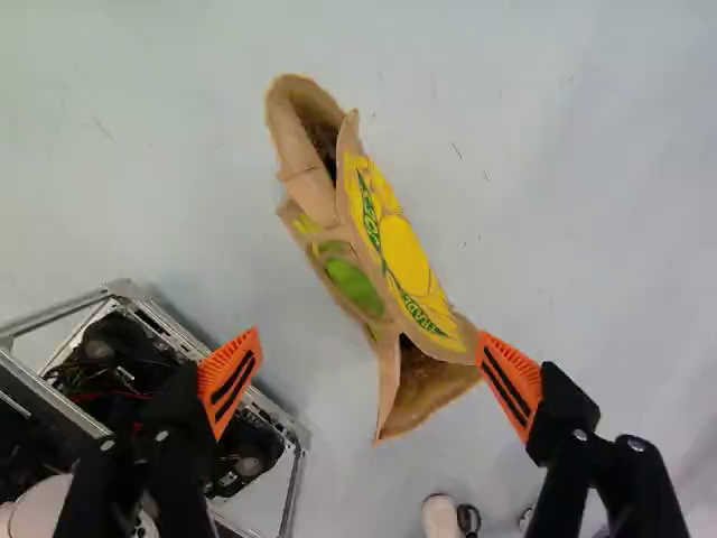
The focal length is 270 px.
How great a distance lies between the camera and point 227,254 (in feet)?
1.96

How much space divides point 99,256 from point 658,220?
1313 mm

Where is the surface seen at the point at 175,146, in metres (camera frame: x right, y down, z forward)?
(-0.389, -0.268, 0.530)

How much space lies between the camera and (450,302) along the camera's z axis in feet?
2.17

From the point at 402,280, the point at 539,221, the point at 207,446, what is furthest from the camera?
the point at 539,221

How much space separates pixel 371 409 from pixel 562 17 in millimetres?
986

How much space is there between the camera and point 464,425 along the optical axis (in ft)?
2.52

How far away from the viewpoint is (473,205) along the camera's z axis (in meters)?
0.60

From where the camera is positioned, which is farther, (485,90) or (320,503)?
(320,503)

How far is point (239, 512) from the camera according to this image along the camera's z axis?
76.2 cm

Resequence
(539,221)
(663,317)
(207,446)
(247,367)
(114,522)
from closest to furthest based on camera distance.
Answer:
1. (114,522)
2. (207,446)
3. (247,367)
4. (539,221)
5. (663,317)

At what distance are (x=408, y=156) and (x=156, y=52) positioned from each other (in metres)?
0.52

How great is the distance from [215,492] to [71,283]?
0.57 metres

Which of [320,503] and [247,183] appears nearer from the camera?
[247,183]

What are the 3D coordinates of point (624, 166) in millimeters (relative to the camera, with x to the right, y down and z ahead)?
(587, -260, 598)

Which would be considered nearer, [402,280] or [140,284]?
[402,280]

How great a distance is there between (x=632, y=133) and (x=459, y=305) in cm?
54.1

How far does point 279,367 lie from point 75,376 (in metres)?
0.38

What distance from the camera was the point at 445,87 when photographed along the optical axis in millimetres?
534

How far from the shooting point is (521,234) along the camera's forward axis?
628mm

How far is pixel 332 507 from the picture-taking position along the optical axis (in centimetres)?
82.5

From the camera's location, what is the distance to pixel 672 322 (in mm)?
727

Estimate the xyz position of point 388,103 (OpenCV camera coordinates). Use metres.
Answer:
(0.039, -0.355, 0.536)
